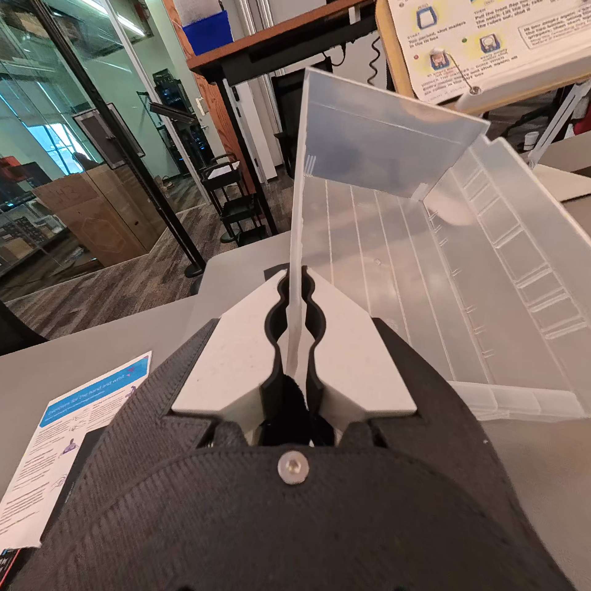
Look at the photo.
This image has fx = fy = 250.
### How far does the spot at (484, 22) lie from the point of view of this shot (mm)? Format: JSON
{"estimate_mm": 337}

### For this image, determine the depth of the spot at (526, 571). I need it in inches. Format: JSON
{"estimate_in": 1.5}

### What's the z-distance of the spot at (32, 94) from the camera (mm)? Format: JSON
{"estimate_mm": 3240}

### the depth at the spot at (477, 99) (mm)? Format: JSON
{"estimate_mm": 325}

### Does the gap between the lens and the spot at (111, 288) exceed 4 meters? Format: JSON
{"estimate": false}

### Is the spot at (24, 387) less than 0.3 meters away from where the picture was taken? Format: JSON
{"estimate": false}

